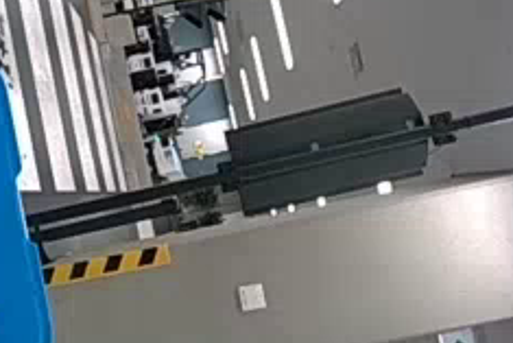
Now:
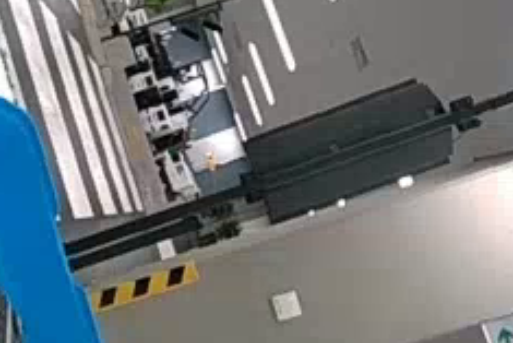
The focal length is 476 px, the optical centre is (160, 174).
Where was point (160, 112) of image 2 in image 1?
[154, 95]
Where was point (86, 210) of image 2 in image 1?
[68, 184]
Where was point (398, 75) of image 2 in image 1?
[388, 84]
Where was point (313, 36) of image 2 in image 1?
[313, 36]
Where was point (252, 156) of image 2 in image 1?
[233, 146]
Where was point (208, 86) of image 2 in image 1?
[206, 74]
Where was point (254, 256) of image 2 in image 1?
[226, 245]
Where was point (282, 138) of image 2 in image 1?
[265, 132]
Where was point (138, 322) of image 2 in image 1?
[106, 297]
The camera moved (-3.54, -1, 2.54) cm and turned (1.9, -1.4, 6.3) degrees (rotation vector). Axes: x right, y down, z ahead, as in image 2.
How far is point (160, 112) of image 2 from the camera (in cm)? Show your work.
In image 1: (154, 95)
Lens distortion: small
Corrected for the turn = (154, 95) rotated by (-1.9, 1.4, -6.3) degrees = (158, 112)
Parallax in x = 158 − 160 = -2 px, too small to triangulate
Depth ≈ 996.5 cm
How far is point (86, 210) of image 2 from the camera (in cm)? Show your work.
In image 1: (68, 184)
Lens distortion: small
Corrected for the turn = (68, 184) rotated by (-1.9, 1.4, -6.3) degrees = (82, 209)
Parallax in x = 82 − 86 = -4 px, too small to triangulate
Depth ≈ 383.5 cm
